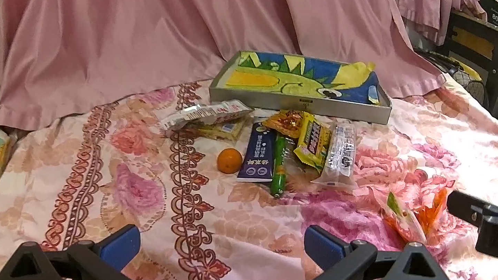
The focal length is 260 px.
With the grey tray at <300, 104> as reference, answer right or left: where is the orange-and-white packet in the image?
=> right
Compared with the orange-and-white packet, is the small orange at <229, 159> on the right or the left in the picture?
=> left
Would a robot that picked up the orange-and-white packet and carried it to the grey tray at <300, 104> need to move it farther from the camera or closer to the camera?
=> farther
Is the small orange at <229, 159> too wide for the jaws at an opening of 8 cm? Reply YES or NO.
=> NO
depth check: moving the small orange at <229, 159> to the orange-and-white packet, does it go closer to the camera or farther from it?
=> closer
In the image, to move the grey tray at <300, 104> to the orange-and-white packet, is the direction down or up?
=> down
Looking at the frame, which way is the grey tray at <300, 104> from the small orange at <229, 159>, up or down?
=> up
